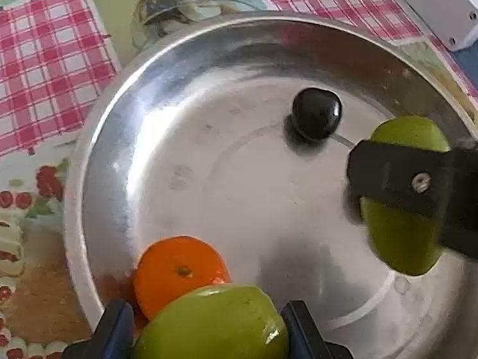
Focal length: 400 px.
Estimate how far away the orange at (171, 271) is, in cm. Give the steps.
Actual size ≈ 3.8 cm
Opposite edges: (133, 290), (216, 250)
Size in the image = √((216 − 133)² + (290 − 250)²) = 92 px
Depth = focal length × actual size ÷ size in the image = 400 × 3.8 ÷ 92 = 16.5 cm
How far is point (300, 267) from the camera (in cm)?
19.3
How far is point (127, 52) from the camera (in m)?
0.232
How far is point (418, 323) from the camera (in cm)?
18.4
